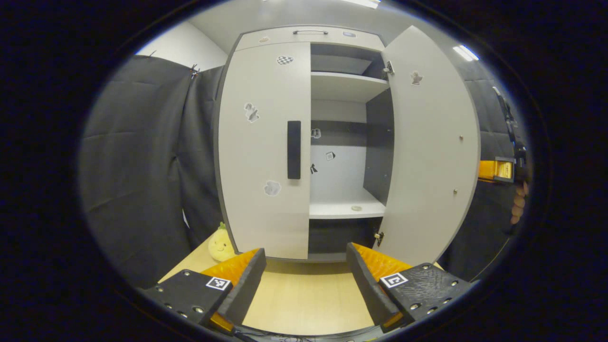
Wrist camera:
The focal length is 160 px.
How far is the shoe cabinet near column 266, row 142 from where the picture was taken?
approx. 35 centimetres
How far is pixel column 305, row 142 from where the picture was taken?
approx. 35 centimetres
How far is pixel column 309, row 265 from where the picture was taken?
approx. 52 centimetres
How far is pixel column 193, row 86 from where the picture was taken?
approx. 69 centimetres
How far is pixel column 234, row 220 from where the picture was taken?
approx. 41 centimetres
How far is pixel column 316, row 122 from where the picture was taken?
approx. 59 centimetres
